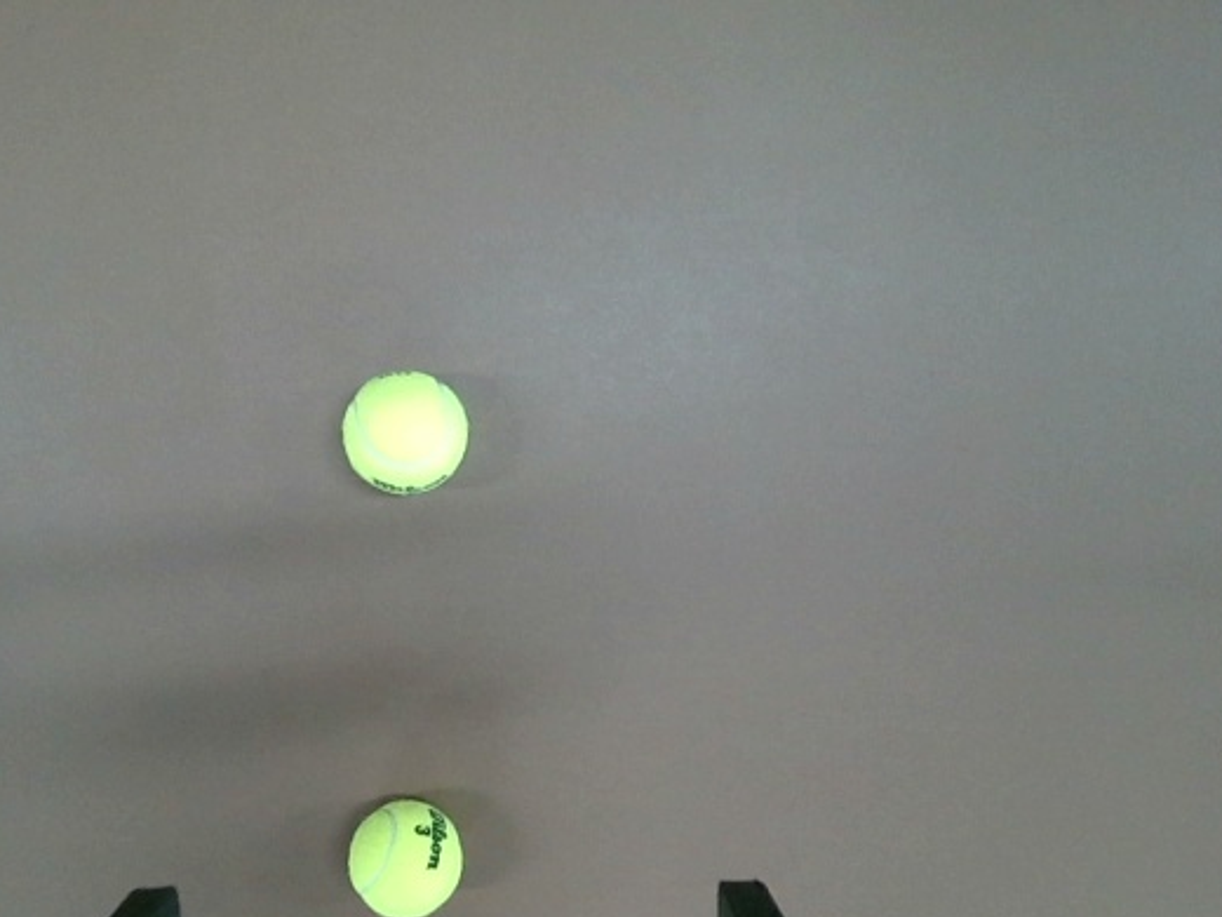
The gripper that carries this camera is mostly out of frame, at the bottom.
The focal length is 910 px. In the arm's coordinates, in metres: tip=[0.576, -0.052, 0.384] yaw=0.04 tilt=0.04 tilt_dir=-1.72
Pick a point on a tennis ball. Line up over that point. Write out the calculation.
Tennis ball: pixel (403, 852)
Going straight down, the gripper lands at: (491, 566)
Error right in the image: about -0.052 m
Error up in the image: about -0.155 m
Image right, in the arm's axes = (cos(yaw), sin(yaw)) = (cos(0.04), sin(0.04)) = (0.999, 0.040)
Image up, in the arm's axes = (-sin(yaw), cos(yaw)) = (-0.040, 0.999)
Move = error right * image right + error up * image up = -0.052 * (0.999, 0.040) + (-0.155) * (-0.040, 0.999) = (-0.046, -0.157) m
Goal = tip + move = (0.576, -0.052) + (-0.046, -0.157) = (0.530, -0.209) m
Distance to move = sqrt((-0.046)^2 + (-0.157)^2) = 0.164 m
Lined up before the move (within 0.02 m)? 0.164 >= 0.02, so no
